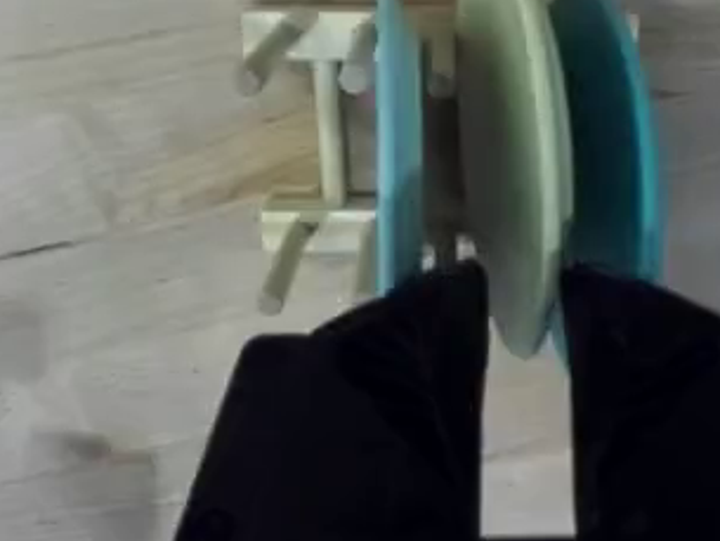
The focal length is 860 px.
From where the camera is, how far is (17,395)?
1.194ft

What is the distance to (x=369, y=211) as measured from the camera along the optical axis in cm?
30.0

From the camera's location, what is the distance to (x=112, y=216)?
1.076ft

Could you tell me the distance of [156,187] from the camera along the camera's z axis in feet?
1.056

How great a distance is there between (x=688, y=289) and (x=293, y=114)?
16.1 centimetres

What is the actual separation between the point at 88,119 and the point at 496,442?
19.6 centimetres

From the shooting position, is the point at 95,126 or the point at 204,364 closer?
the point at 95,126

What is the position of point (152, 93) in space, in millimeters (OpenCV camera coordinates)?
(-69, -60, 307)

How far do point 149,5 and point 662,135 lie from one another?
0.179 metres

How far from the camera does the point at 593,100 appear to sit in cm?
21.2

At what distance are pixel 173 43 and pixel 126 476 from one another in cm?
17.9

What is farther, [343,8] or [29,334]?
[29,334]

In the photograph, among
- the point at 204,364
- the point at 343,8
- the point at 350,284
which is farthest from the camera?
the point at 204,364

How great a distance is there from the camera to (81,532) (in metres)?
0.390

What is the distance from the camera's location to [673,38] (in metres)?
0.279

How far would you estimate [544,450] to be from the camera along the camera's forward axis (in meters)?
0.355

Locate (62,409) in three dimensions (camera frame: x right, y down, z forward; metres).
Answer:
(-0.113, 0.053, 0.365)
